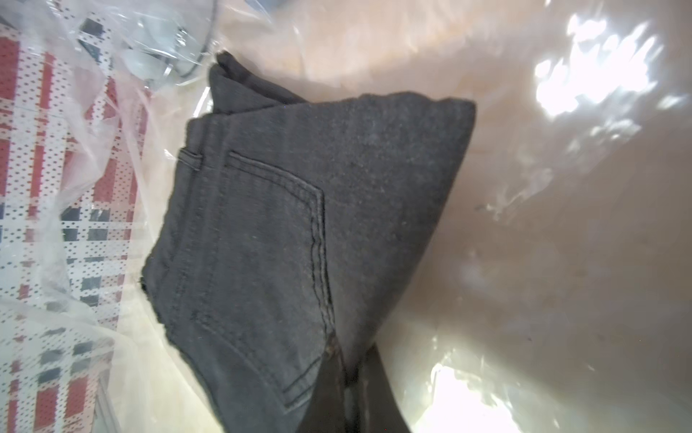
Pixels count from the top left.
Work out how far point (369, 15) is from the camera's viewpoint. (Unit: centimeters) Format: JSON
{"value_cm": 14.5}
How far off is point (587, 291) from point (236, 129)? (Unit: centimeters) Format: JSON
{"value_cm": 20.6}
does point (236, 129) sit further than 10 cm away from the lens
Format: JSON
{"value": true}
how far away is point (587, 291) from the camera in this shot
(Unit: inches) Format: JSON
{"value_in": 3.4}
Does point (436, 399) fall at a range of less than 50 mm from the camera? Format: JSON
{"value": false}
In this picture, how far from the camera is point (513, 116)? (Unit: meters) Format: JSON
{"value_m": 0.102}
